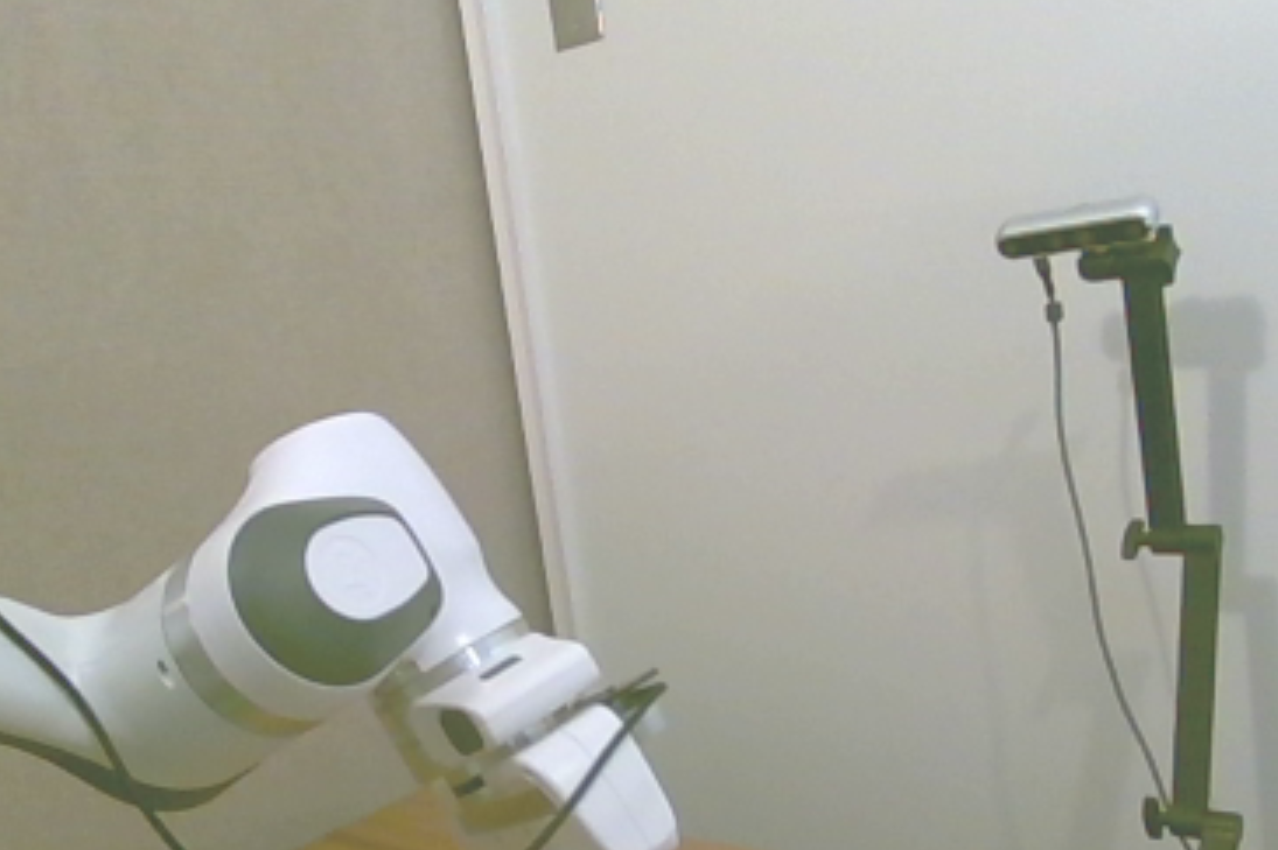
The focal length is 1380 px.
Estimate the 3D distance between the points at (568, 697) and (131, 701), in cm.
19.1
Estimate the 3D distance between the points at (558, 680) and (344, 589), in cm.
10.3
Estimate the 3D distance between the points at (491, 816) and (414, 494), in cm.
17.0
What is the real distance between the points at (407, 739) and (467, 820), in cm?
9.6
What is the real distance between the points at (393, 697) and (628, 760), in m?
0.123
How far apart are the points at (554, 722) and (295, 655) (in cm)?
11.8
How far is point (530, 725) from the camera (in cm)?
61.4
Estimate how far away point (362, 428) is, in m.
0.658
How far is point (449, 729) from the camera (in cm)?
63.4
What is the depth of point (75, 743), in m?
0.609
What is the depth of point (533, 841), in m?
0.668
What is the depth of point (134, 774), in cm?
62.3
